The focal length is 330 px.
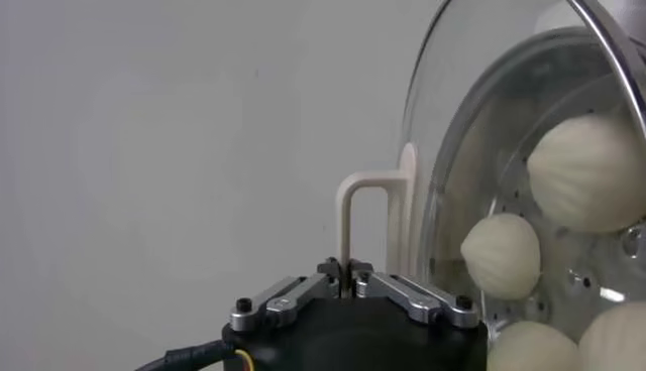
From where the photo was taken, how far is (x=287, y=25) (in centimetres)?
49.7

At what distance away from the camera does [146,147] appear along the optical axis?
0.537m

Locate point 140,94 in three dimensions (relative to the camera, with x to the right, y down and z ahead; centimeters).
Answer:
(-29.5, -15.0, 52.4)

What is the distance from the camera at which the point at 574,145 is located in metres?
0.201

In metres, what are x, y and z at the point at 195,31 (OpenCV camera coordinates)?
(-0.202, -0.242, 0.507)

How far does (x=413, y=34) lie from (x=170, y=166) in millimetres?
438

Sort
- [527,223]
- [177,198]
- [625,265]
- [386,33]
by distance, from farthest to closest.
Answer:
1. [177,198]
2. [386,33]
3. [527,223]
4. [625,265]

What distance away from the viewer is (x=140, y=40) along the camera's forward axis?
510 millimetres

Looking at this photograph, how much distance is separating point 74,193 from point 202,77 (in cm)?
29.6

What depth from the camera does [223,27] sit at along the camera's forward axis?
50.5 centimetres

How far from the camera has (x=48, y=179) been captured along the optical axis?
551 mm

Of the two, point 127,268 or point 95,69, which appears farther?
point 127,268

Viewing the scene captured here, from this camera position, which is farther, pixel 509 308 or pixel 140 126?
pixel 140 126

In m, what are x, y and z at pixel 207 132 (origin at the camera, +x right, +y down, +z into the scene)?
(-0.190, -0.090, 0.530)

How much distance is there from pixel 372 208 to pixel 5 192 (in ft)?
2.048

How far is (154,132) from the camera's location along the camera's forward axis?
20.99 inches

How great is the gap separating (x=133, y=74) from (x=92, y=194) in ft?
0.697

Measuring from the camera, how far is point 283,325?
14.9 centimetres

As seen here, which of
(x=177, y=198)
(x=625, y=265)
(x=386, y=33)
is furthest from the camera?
(x=177, y=198)

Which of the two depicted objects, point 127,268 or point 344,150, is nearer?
point 344,150

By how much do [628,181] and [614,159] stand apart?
1.5cm

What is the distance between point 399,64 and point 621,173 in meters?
0.374

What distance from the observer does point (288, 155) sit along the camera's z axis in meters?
0.528
